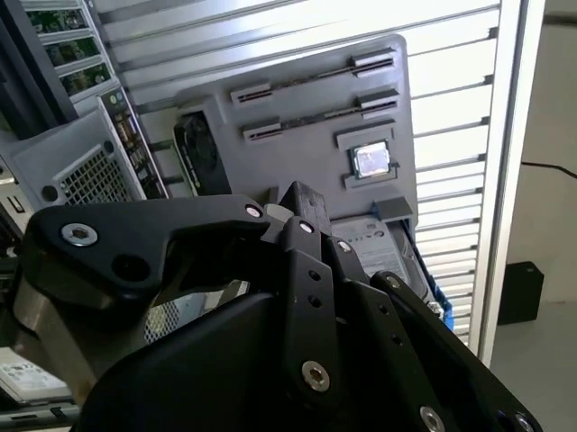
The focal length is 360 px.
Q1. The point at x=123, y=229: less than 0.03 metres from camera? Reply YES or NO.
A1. NO

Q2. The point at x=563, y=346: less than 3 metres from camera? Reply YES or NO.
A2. YES

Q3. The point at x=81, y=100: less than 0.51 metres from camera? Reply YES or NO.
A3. YES

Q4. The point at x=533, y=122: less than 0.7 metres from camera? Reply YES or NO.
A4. NO

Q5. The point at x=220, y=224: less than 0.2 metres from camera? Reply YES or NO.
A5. YES

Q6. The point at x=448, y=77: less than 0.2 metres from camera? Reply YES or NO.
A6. NO

